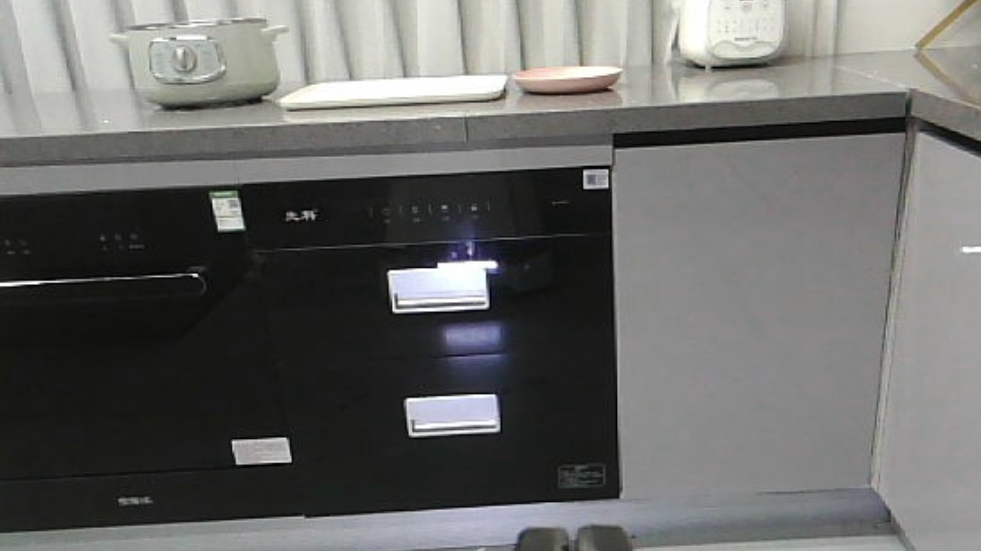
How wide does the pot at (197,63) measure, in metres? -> 0.136 metres
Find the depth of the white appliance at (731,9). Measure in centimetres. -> 171.7 centimetres
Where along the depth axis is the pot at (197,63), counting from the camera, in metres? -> 1.514 metres
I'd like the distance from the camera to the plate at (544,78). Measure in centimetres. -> 152.2 centimetres
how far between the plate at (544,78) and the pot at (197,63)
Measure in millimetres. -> 583 millimetres
